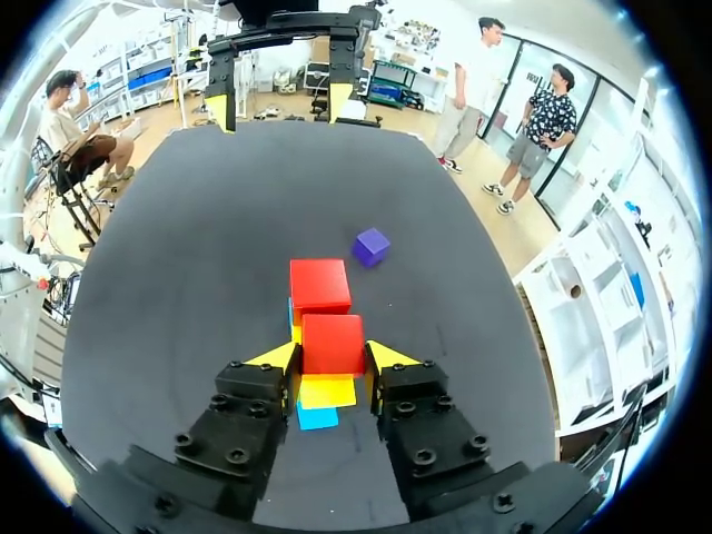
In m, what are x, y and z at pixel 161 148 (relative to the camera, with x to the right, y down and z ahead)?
(-0.432, -0.269, 0.393)

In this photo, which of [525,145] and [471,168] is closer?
[525,145]

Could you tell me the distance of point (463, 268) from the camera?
0.300 meters

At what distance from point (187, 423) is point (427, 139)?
301.7 cm

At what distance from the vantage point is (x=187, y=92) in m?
2.558

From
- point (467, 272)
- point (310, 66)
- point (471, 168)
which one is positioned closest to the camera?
point (467, 272)

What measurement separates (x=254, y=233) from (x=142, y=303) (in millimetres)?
171

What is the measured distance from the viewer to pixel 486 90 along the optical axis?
1.126 metres

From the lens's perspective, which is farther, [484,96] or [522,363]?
[484,96]

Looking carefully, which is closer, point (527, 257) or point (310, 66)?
point (527, 257)

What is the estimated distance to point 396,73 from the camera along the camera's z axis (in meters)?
2.967

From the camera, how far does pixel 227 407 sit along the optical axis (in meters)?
0.059

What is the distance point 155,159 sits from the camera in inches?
14.31

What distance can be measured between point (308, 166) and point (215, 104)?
24.9 cm

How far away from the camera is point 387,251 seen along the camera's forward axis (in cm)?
29.7

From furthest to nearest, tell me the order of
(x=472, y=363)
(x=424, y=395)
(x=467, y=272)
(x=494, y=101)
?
(x=494, y=101) > (x=467, y=272) > (x=472, y=363) > (x=424, y=395)

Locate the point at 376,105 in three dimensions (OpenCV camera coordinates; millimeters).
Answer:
(521, -2335, 2958)

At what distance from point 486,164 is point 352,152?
2855mm

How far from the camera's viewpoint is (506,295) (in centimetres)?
28.3

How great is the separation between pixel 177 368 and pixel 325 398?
0.167m

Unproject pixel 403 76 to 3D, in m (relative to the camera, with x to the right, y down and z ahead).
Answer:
(1.048, -3.150, 3.009)

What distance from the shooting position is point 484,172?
2205mm

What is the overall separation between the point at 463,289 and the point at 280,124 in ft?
1.747
